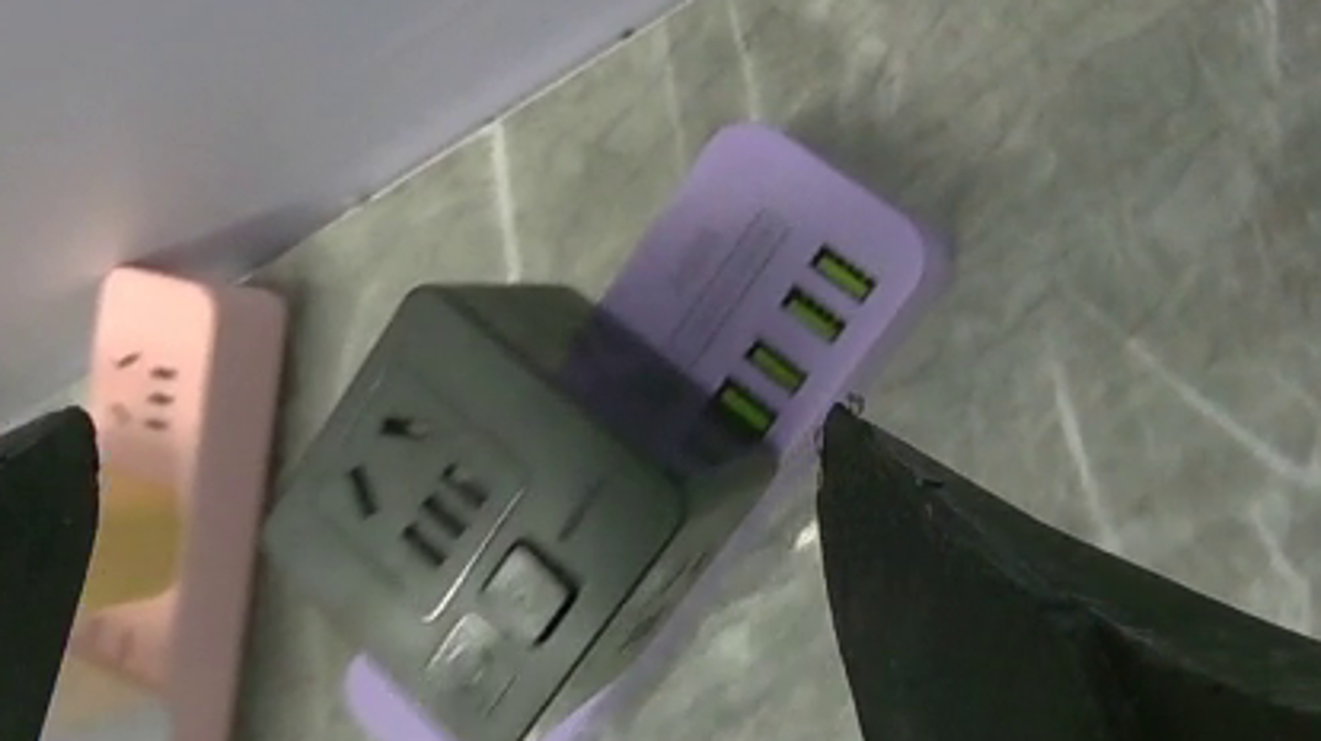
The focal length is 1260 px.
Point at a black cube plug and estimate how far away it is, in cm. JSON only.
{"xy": [515, 490], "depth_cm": 19.8}
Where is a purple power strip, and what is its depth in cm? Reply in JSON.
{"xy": [764, 209], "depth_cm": 24.2}
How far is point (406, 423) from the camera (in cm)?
20.7
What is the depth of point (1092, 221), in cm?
24.3
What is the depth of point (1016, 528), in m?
0.10
